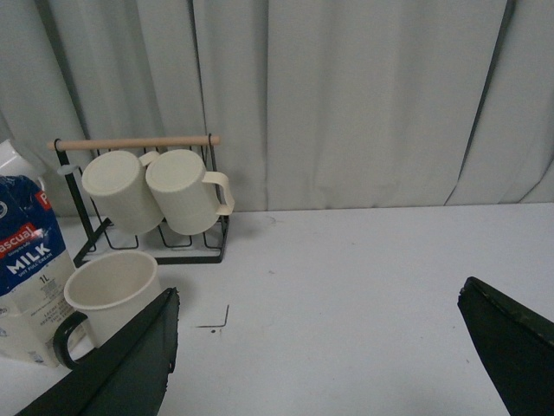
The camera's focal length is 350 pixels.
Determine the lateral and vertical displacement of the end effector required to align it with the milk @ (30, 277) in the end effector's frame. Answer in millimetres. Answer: It's 242mm left and 146mm down in the gripper's frame.
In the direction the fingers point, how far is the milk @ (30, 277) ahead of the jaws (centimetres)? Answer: Roughly 17.2cm.
